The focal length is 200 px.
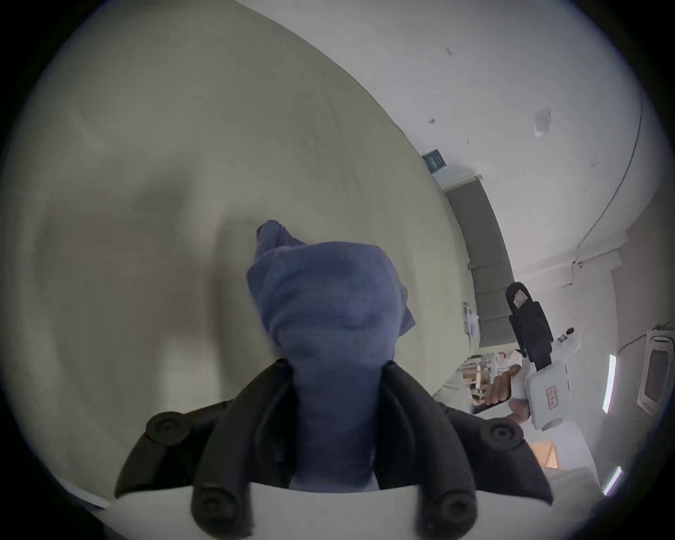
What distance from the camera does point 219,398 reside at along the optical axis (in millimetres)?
110

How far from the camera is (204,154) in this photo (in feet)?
0.434

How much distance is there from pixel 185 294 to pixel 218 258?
38 mm

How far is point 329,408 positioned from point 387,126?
34.14 inches

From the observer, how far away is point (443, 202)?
1076 mm

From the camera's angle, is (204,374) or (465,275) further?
(465,275)

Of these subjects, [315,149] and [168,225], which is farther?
[315,149]

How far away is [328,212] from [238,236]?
0.119 metres

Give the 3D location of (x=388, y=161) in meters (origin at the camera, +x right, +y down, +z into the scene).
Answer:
(0.133, -0.290, 0.467)

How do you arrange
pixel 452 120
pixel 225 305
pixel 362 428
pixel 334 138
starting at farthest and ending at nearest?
pixel 452 120 > pixel 334 138 > pixel 225 305 > pixel 362 428

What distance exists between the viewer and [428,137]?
37.35 inches

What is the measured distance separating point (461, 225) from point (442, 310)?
93.8 cm

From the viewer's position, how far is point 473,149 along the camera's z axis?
968 mm

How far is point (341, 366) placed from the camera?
0.269ft

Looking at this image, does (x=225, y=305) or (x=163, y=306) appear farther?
(x=225, y=305)

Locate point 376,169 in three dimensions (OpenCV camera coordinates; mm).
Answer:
(81, -215, 385)

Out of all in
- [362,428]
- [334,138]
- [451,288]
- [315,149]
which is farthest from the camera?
[451,288]

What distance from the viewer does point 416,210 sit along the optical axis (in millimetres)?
527

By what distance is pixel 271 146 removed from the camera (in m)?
0.191

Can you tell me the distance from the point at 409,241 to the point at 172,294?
41.7 centimetres

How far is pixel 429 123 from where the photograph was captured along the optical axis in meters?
0.856

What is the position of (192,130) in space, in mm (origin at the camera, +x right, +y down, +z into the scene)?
(-137, -131, 122)

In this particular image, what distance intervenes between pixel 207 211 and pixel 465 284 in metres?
1.085
